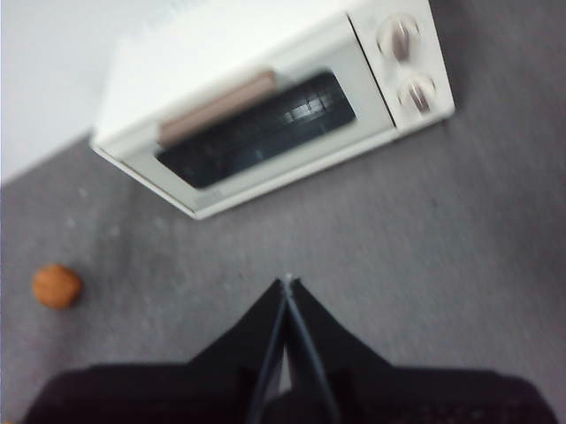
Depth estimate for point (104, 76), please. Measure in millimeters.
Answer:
818 millimeters
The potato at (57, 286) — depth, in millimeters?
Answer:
603 millimeters
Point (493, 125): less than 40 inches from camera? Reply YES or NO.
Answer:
YES
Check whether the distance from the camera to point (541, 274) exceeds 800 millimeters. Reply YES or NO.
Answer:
NO
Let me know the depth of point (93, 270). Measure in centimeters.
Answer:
64.9 centimeters
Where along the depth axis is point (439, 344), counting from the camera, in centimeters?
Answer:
36.5 centimeters
